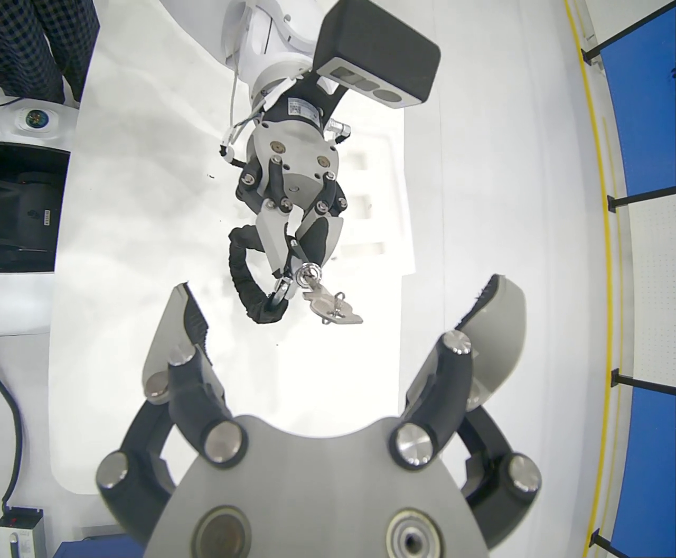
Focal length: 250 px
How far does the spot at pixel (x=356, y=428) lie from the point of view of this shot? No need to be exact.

50 cm or so.

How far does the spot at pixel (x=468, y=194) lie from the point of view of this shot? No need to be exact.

132 cm or so.

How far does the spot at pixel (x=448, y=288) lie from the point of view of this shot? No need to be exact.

131 cm or so.

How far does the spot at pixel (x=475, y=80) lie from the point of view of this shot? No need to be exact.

133 cm or so.

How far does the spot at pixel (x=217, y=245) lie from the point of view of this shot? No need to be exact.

43 cm or so.

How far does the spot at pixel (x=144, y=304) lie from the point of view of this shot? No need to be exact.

39 cm or so.

